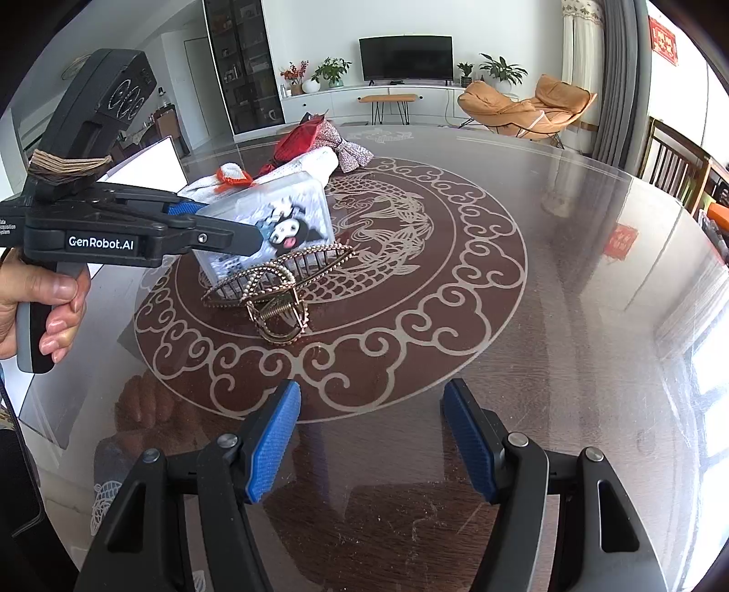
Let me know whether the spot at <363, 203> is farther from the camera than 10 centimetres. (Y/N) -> Y
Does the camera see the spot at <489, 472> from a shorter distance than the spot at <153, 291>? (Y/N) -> Y
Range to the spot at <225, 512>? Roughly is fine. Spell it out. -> five centimetres
